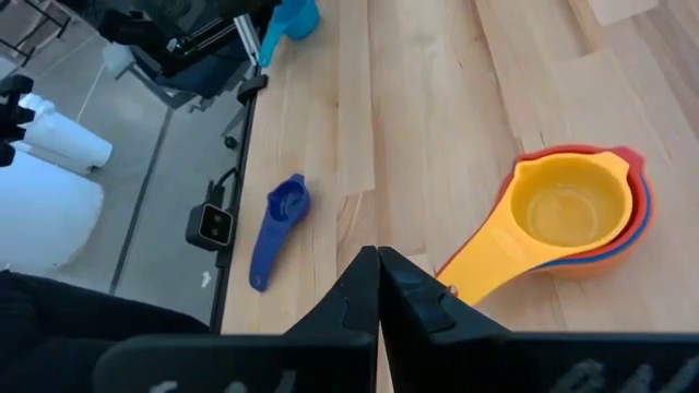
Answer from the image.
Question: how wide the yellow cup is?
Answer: 2.3 in.

